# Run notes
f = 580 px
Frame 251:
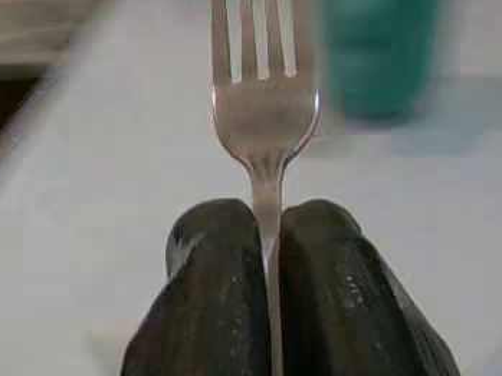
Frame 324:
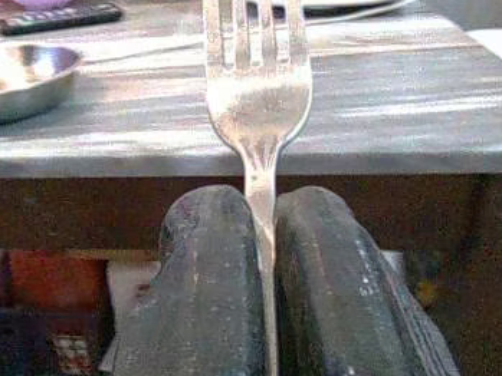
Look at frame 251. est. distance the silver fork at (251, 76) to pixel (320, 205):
43 millimeters
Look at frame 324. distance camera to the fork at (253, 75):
124 millimeters
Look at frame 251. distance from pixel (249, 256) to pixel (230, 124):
49 millimeters
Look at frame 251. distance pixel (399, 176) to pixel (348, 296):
215 millimeters
